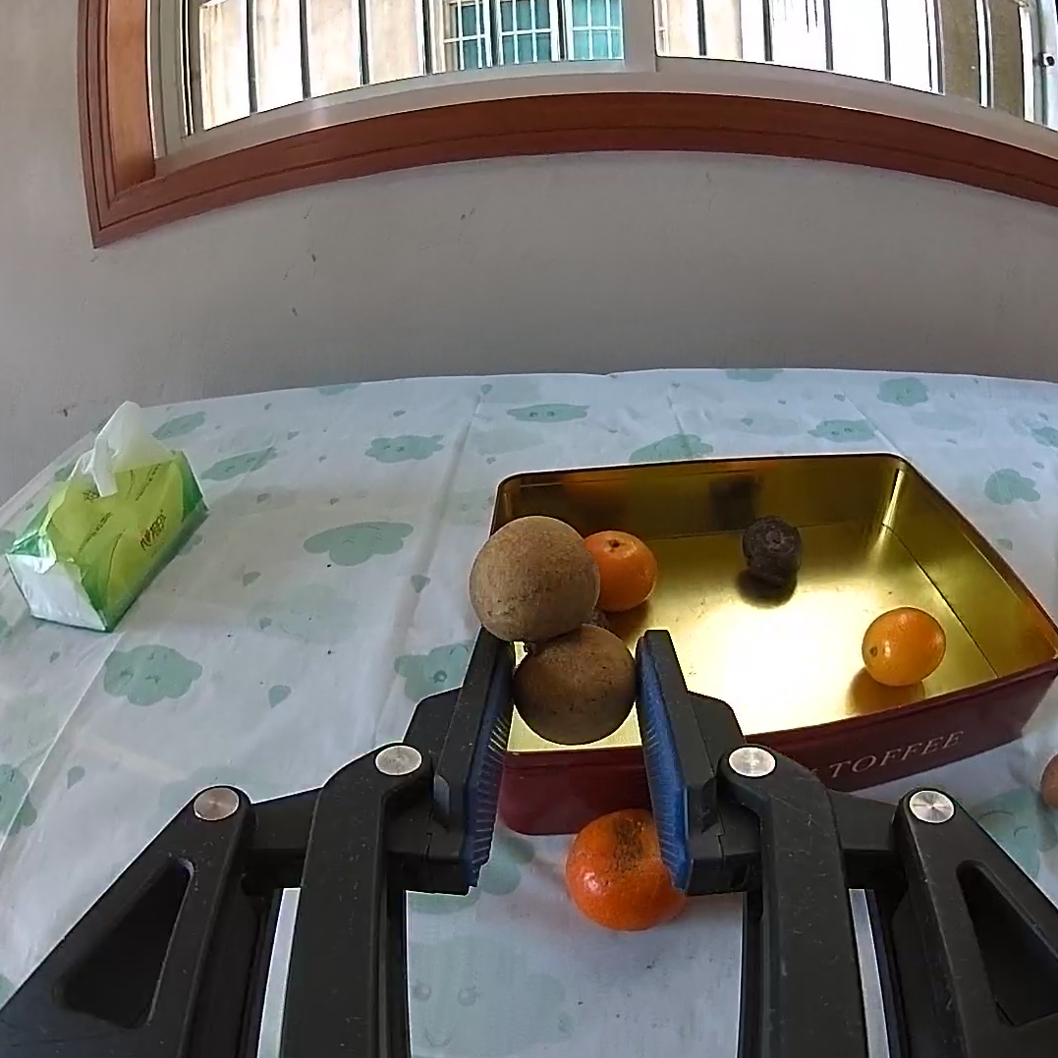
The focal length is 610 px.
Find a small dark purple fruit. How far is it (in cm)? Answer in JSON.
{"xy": [773, 549], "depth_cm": 30.5}
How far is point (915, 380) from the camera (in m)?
0.556
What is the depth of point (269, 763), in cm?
21.9
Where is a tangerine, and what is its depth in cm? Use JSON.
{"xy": [615, 872], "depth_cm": 15.4}
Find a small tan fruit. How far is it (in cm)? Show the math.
Position in the image: (577, 682)
Endpoints: (521, 716), (632, 661)
Size in the image = sqrt((632 - 521)^2 + (716 - 661)^2) = 124 px
Actual size ≈ 2.4 cm
Depth = focal length * actual size / size in the image = 610 * 2.4 / 124 = 11.8 cm
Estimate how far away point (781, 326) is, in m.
0.674
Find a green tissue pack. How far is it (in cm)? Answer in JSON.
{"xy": [129, 504], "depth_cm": 31.3}
